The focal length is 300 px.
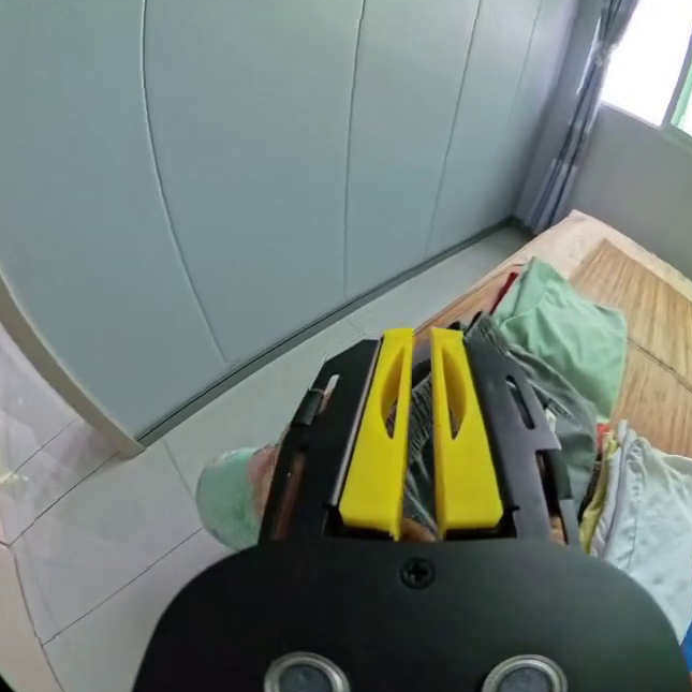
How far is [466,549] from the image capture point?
47 millimetres

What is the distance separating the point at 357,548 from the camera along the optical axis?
0.170 feet

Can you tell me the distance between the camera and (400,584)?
0.147 feet

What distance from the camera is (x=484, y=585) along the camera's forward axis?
41 millimetres

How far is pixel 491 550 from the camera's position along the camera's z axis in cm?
4.6
